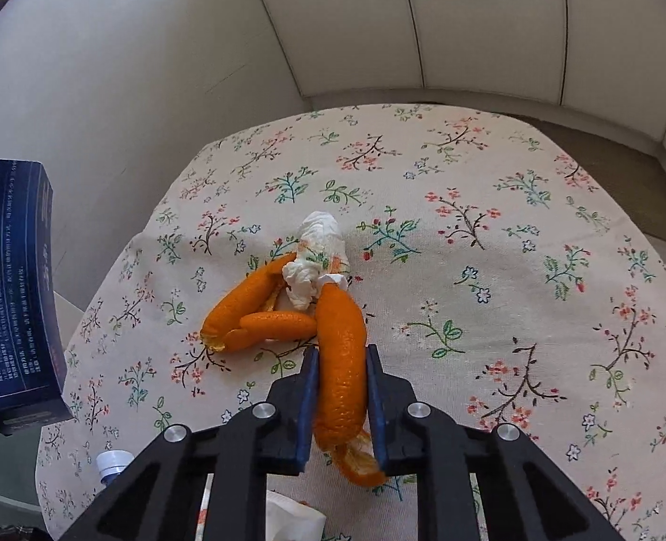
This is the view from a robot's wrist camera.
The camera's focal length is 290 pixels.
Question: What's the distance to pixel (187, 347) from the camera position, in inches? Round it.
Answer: 8

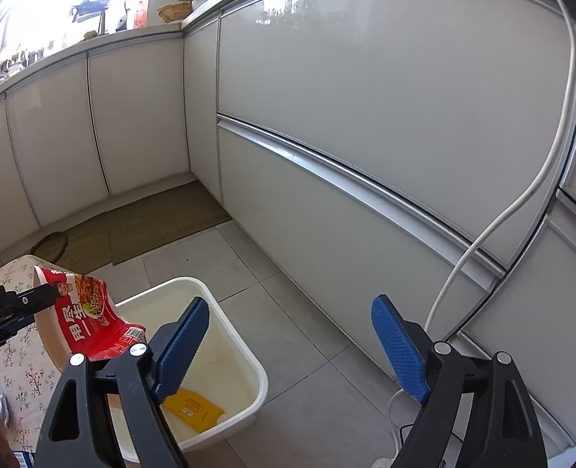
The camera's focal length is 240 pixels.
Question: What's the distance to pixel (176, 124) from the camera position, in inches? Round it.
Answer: 35

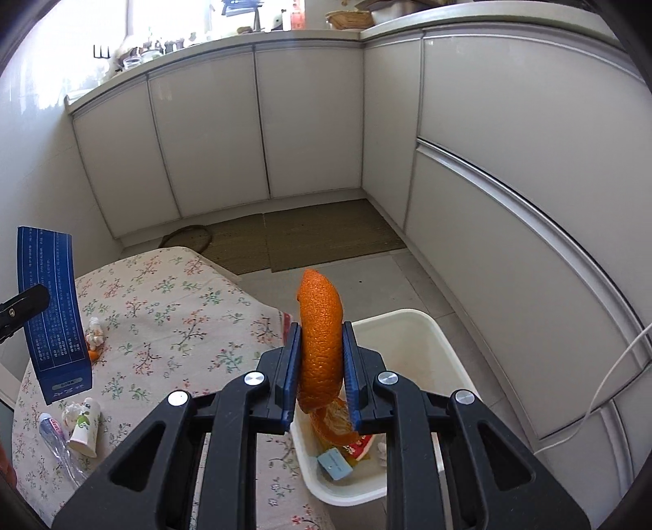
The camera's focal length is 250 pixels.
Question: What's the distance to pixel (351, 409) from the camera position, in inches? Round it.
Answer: 3

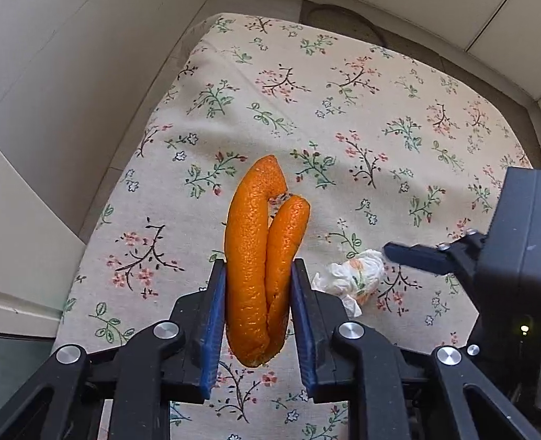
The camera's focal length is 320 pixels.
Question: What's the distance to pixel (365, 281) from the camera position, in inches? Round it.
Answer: 9

